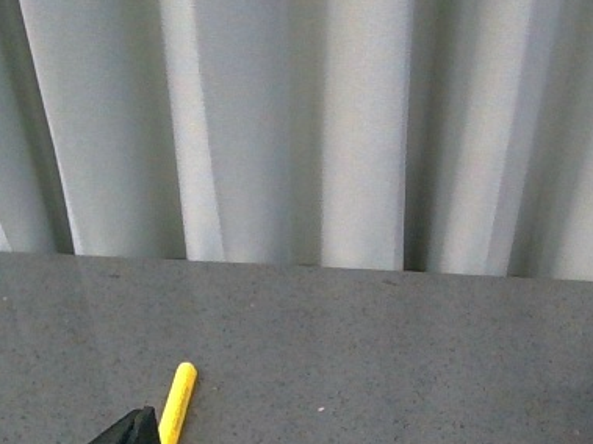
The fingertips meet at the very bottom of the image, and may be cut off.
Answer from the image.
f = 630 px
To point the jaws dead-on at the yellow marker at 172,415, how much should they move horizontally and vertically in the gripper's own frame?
0.134 m left, then 0.223 m down
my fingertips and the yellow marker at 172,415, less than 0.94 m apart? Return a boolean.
true
